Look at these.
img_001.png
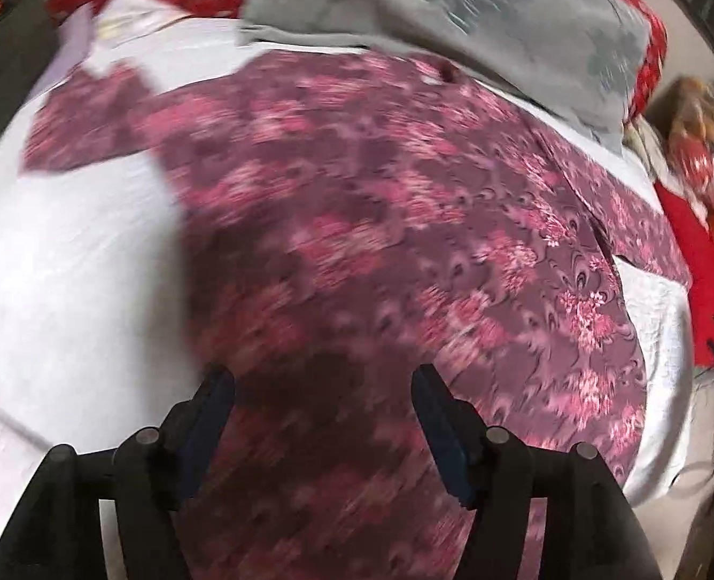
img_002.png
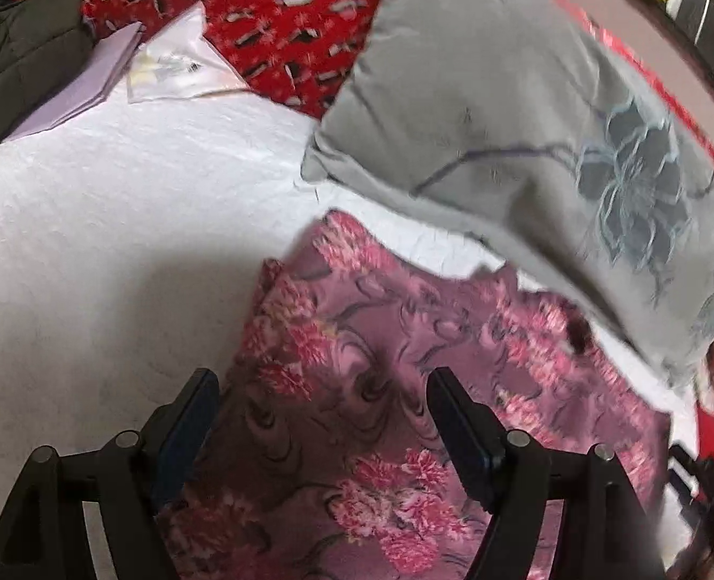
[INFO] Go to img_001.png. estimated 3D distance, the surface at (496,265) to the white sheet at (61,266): 35 centimeters.
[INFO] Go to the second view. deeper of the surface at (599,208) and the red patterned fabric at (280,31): The red patterned fabric at (280,31).
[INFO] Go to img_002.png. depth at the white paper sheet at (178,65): 32 centimeters.
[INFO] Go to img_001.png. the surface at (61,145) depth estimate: 22 centimeters.
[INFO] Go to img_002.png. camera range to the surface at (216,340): 17 centimeters.
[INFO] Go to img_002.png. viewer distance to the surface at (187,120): 29 centimeters.
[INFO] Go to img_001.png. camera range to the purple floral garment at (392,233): 23 centimeters.
